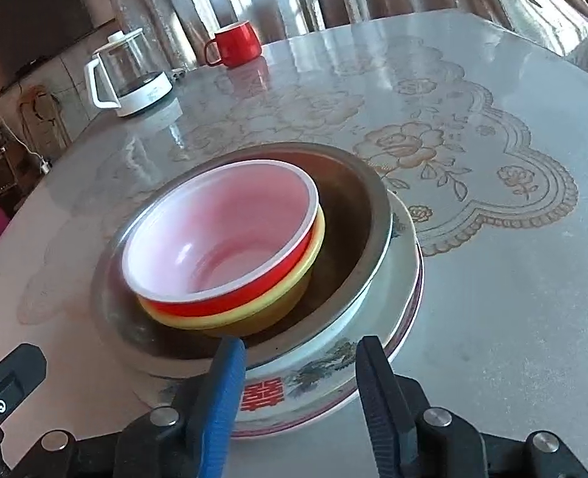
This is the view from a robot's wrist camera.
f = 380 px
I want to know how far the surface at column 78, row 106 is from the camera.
About 1964 millimetres from the camera.
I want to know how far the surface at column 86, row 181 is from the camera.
About 527 millimetres from the camera.
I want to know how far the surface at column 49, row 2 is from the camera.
About 1485 millimetres from the camera.
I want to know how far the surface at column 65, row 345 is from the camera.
About 268 millimetres from the camera.
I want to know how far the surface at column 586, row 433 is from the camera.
About 120 millimetres from the camera.
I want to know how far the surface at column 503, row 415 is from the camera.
About 144 millimetres from the camera.
